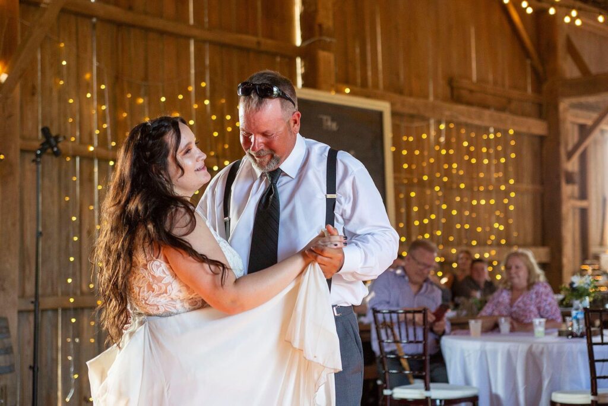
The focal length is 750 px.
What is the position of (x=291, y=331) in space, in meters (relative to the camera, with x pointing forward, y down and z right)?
(1.99, 0.34, -0.03)

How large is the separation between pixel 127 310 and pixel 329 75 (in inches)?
253

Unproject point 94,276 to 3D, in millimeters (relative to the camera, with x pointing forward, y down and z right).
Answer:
(6504, 639, -1822)

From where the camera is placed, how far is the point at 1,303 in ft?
19.0

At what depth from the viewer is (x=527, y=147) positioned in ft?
37.1

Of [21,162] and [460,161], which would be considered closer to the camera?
[21,162]

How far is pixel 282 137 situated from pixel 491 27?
9350 mm

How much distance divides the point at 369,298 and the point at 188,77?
2.97 meters

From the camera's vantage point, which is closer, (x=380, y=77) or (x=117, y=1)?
(x=117, y=1)

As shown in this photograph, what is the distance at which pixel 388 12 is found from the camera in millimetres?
9648

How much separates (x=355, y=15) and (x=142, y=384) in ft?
25.9

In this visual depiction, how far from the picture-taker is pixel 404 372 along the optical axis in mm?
4797

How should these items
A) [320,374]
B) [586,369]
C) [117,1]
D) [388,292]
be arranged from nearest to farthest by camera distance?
[320,374]
[586,369]
[388,292]
[117,1]

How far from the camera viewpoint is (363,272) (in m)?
2.24

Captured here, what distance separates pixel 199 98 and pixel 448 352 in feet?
11.9

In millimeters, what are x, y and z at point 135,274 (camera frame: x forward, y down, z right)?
(1974, 188, -443)

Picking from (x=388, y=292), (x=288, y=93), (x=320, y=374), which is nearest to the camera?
(x=320, y=374)

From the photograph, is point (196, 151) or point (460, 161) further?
point (460, 161)

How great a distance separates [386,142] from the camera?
28.1ft

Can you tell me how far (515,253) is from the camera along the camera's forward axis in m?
5.84

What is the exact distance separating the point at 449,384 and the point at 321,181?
317 centimetres

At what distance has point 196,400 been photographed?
1.90 m

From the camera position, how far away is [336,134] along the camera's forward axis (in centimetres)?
803
